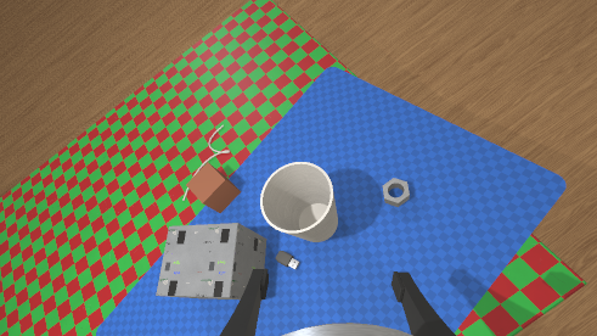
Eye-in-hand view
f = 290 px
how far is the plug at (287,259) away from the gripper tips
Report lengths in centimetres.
24.4 centimetres.
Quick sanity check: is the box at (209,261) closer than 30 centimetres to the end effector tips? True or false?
True.
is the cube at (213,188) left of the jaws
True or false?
True.
